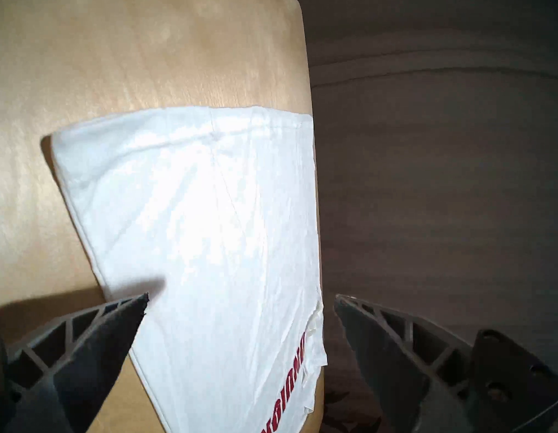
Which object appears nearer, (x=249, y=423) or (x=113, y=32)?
(x=113, y=32)

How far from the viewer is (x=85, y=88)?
11.4cm

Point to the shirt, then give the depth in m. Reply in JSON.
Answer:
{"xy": [203, 242], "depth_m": 0.210}

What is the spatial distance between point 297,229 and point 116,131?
35.2 centimetres

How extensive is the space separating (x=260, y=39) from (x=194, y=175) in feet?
0.728

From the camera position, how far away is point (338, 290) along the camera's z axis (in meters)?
1.274

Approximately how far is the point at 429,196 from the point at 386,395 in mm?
1098

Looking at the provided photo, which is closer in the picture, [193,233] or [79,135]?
[79,135]

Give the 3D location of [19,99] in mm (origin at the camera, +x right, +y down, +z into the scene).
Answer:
(-106, -50, 84)

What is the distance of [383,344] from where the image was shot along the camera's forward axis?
0.079 meters

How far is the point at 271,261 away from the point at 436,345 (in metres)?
0.282

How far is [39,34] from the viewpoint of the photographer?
88mm

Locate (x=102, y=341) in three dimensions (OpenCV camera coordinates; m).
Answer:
(-0.055, 0.040, 0.073)

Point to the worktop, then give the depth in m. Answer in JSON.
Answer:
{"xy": [12, 127], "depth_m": 0.083}

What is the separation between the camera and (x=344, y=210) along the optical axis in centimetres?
114.7

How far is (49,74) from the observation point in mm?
96

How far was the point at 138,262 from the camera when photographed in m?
0.147

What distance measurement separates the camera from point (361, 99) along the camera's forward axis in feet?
3.270

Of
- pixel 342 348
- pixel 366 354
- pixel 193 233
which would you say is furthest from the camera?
pixel 342 348
